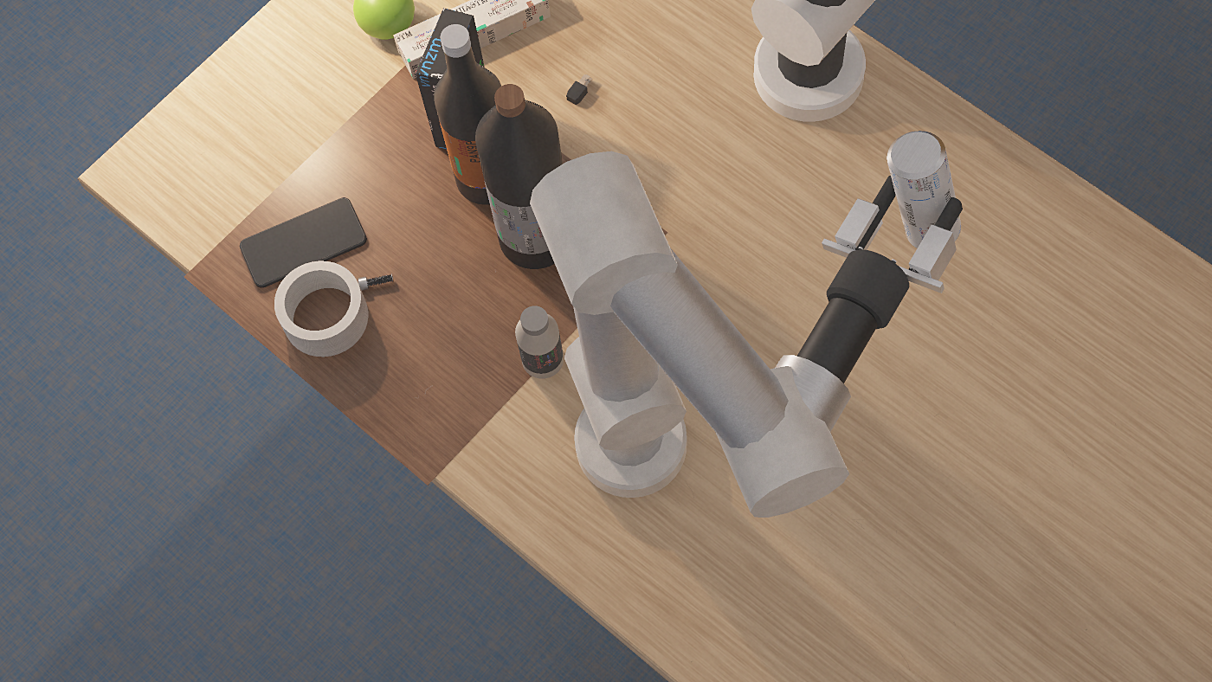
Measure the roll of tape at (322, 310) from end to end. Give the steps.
Real size ≈ 11.1 cm
Edge pixels: (300, 265), (343, 351)
Size in pixels = √((343 − 300)² + (351 − 265)²) = 96 px
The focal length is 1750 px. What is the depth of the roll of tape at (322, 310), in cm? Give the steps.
Distance from the camera = focal length × real size ÷ size in pixels = 1750 × 11.1 ÷ 96 = 202.3 cm
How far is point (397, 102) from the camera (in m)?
2.140
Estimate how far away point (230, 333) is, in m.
2.864
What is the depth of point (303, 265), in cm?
200.3
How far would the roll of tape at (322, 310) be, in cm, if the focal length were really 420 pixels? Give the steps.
Distance from the camera = focal length × real size ÷ size in pixels = 420 × 11.1 ÷ 96 = 48.6 cm
